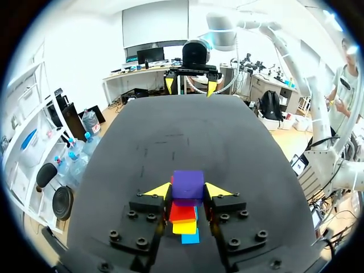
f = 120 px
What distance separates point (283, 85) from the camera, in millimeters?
~1452 mm.
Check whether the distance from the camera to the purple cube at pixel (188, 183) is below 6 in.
Yes.
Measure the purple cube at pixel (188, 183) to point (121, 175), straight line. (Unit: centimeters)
~25.1 cm.
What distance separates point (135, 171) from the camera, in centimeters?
~29.4 cm.
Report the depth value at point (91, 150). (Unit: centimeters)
~88.1 cm.
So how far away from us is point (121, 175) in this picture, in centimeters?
~28.2 cm.
